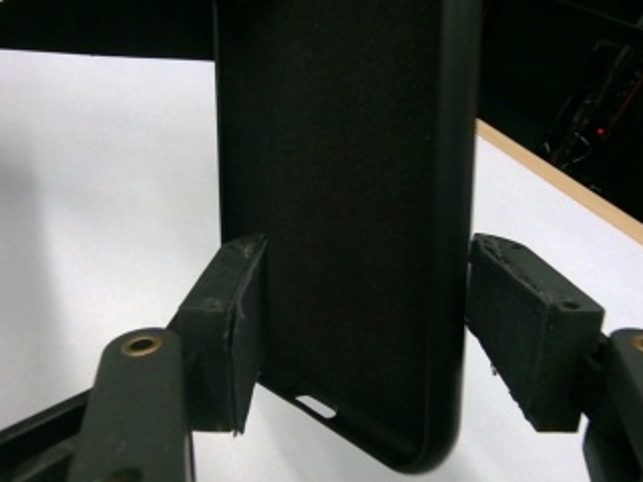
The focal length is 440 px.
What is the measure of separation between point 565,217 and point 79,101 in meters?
0.42

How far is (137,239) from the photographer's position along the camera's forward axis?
247mm

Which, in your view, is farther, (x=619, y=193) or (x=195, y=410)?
(x=619, y=193)

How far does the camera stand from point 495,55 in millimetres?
1483

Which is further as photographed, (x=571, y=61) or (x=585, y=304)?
(x=571, y=61)

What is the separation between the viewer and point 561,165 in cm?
184.1

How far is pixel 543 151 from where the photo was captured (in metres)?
1.68

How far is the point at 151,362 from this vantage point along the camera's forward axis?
0.06m

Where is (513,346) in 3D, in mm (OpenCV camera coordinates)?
(35, 19, 78)

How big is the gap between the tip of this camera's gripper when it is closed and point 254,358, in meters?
0.04

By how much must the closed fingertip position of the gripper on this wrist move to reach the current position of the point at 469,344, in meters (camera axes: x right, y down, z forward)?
(0.069, 0.050, 0.124)

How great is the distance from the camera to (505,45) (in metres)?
1.45

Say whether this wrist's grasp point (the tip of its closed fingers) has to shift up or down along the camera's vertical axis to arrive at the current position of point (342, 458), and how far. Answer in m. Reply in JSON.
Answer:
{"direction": "down", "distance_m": 0.080}

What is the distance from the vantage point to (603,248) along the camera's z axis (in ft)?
1.14

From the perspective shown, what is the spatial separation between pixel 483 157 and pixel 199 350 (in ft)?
1.42

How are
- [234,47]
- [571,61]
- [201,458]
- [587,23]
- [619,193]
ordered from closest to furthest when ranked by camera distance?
[234,47] < [201,458] < [587,23] < [571,61] < [619,193]

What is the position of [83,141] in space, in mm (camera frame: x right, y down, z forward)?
(-170, -71, 314)

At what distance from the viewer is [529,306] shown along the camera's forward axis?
7.3 cm

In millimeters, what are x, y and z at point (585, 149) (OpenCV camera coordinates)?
(1133, -392, 1831)

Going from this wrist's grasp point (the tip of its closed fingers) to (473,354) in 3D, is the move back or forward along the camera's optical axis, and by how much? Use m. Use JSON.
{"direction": "forward", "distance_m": 0.119}

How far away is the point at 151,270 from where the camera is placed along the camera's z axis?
0.23 meters

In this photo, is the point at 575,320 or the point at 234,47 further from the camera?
the point at 234,47

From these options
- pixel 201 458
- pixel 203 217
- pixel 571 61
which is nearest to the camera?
pixel 201 458

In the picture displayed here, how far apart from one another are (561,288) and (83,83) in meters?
0.43

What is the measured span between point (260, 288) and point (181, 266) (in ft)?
0.53

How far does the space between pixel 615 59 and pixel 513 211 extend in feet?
5.91

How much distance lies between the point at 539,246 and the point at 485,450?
0.638 feet
